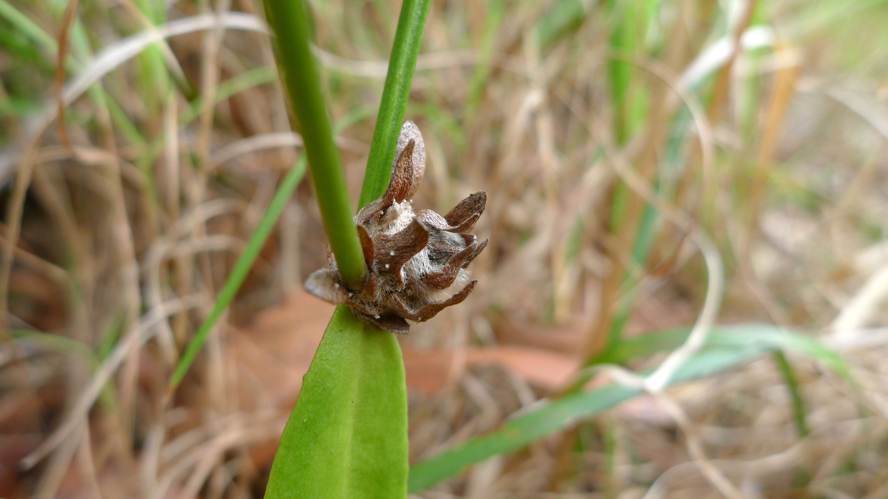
### Let me know the depth of the green plant stem at pixel <240, 269>. Measure in meters. Digits only.
0.080

### Can you estimate how far the pointed brown sepal at pixel <433, 305> is from the dry brown grass blade at pixel <108, 371>, in meters? Digits only.
0.082

### So how far is the dried brown seed capsule at pixel <407, 249> from the green grass blade at pixel <610, 396>, in meters? Digits only.
0.061

